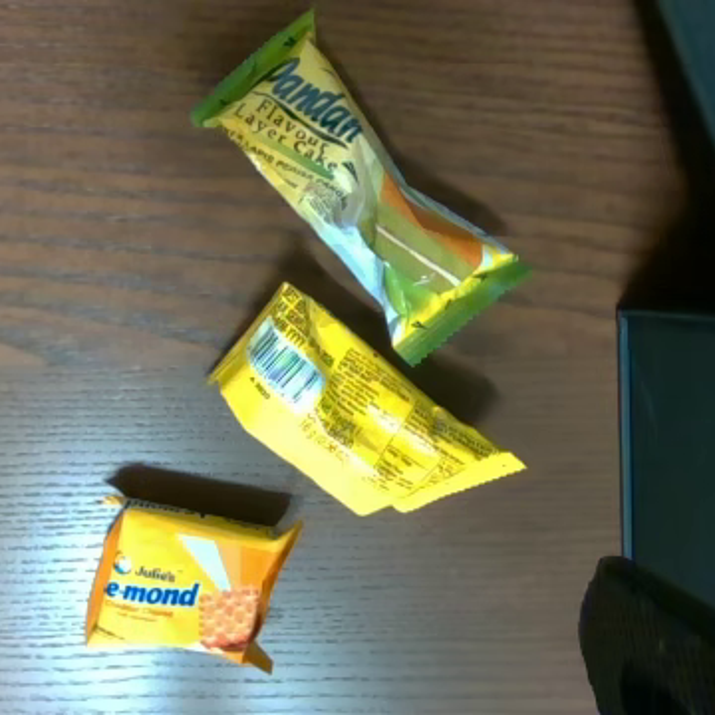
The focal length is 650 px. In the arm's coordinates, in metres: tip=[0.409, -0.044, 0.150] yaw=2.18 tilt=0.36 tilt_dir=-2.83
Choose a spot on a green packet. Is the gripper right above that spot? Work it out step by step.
Green packet: at (426, 261)
Going straight down, the gripper lands at: (239, 409)
Error right in the image ≈ 0.062 m
Error up in the image ≈ 0.052 m
Image right, in the arm's axes = (cos(yaw), sin(yaw)) = (cos(2.18), sin(2.18)) = (-0.572, 0.820)
Image up, in the arm's axes = (-sin(yaw), cos(yaw)) = (-0.820, -0.572)
Move = error right × image right + error up × image up = 0.062 × (-0.572, 0.820) + 0.052 × (-0.820, -0.572) = (-0.078, 0.021) m
Target = tip + move = (0.409, -0.044) + (-0.078, 0.021) = (0.331, -0.023) m
Length of the move = √((-0.078)² + 0.021²) = 0.081 m
Lined up (within 0.02 m)? 0.081 ≥ 0.02, so no
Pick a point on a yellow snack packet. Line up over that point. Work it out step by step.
Yellow snack packet: at (314, 394)
Going straight down, the gripper lands at: (239, 409)
Error right in the image ≈ 0.025 m
Error up in the image ≈ 0.007 m
Image right, in the arm's axes = (cos(yaw), sin(yaw)) = (cos(2.18), sin(2.18)) = (-0.572, 0.820)
Image up, in the arm's axes = (-sin(yaw), cos(yaw)) = (-0.820, -0.572)
Move = error right × image right + error up × image up = 0.025 × (-0.572, 0.820) + 0.007 × (-0.820, -0.572) = (-0.020, 0.016) m
Target = tip + move = (0.409, -0.044) + (-0.020, 0.016) = (0.389, -0.028) m
Length of the move = √((-0.020)² + 0.016²) = 0.026 m
Lined up before moving (within 0.02 m)? 0.026 ≥ 0.02, so no
